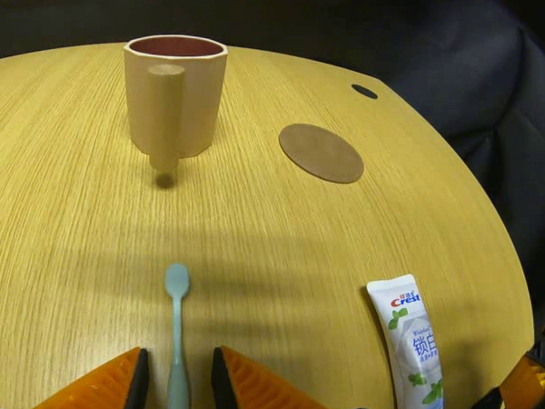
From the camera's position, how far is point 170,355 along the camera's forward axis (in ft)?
0.395

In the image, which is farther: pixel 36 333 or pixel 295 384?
pixel 295 384

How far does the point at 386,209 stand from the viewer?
9.95 inches

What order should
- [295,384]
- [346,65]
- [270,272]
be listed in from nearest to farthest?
[295,384] < [270,272] < [346,65]

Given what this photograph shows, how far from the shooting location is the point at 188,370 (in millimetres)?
119

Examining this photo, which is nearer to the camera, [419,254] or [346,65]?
[419,254]

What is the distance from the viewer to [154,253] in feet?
0.512

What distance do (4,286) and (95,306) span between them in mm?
61

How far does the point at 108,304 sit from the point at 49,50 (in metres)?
0.528

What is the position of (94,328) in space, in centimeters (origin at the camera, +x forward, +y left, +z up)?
(11.4, 8.7, -7.2)

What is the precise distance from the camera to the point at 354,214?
232 mm

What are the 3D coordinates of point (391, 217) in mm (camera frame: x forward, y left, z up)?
(248, -108, -10)

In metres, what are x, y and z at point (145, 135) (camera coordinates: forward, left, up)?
(0.188, 0.086, 0.058)

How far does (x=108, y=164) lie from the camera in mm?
191

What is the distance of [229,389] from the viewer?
0.093m

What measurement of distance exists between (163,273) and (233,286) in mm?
42

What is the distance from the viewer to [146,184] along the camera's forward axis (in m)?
0.189

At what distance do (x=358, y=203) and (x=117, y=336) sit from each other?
0.212m

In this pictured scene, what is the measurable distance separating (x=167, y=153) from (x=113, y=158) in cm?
6.1

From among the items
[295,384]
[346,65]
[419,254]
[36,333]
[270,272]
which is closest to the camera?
[36,333]

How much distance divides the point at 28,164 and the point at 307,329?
244 mm

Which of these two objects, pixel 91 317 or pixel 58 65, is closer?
pixel 91 317

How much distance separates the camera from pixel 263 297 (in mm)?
160
